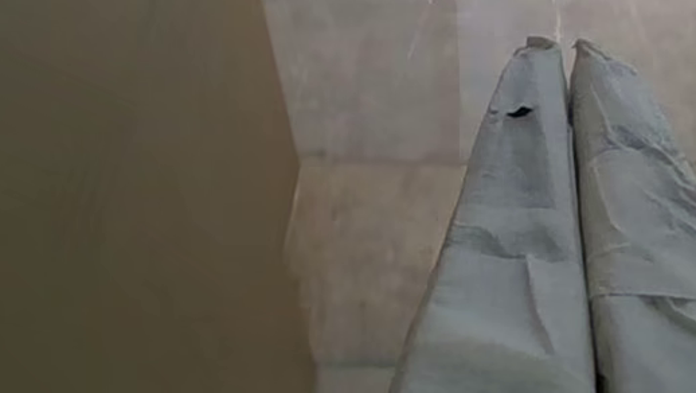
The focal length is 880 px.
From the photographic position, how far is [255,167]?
63.4 cm

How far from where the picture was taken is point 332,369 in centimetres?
83.1

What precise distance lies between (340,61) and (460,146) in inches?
8.11

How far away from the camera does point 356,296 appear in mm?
879

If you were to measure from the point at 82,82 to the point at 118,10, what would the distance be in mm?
46

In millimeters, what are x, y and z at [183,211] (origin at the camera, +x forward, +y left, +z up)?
(476, 84, -7)

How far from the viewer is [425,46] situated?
1.100 metres

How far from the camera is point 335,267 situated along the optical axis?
903 millimetres

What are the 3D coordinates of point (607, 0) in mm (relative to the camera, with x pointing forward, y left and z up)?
(1122, -348, 262)

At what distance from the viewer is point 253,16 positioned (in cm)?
77.0

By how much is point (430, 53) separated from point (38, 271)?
0.817m

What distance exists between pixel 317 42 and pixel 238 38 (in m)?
0.567

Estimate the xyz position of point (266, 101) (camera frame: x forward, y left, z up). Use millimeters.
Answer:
(739, 65, 80)

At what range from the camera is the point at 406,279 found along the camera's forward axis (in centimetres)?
88.4

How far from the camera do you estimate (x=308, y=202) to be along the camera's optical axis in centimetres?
96.0

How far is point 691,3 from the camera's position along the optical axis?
1.100 meters
